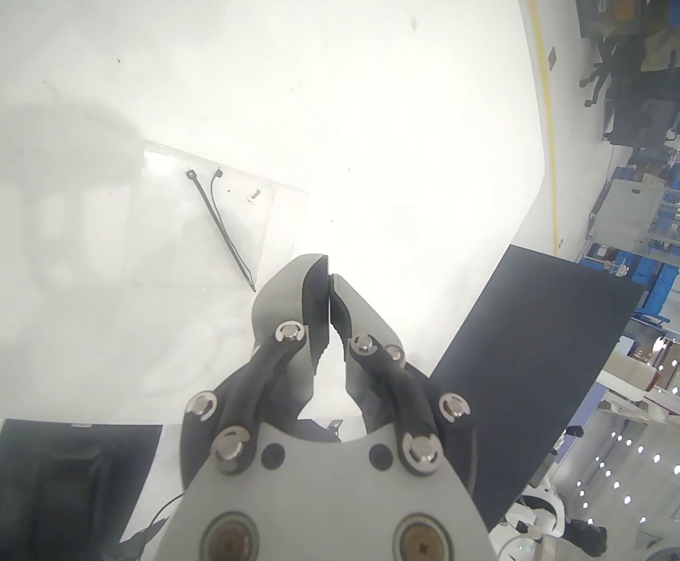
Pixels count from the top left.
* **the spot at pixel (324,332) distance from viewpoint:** 122mm
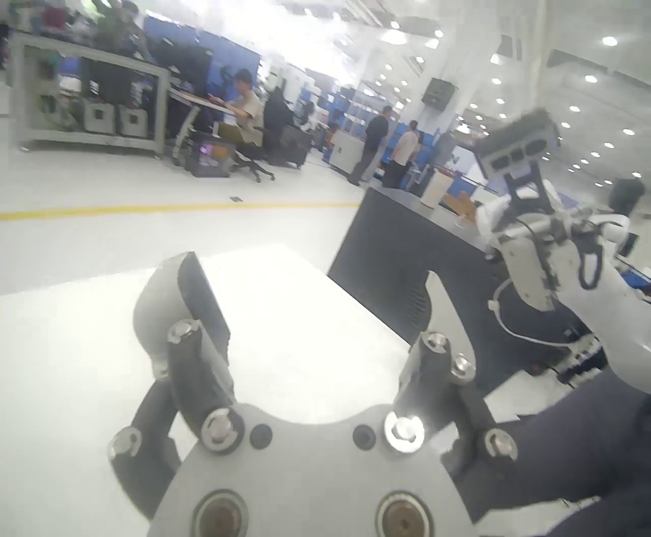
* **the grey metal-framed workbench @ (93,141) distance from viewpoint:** 2237mm
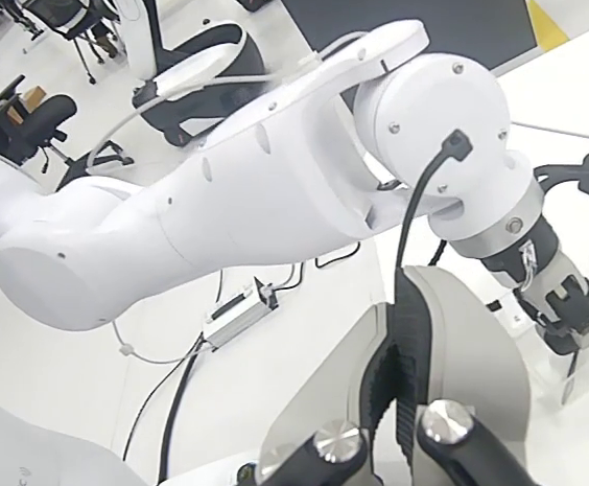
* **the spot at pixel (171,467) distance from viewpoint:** 1621mm
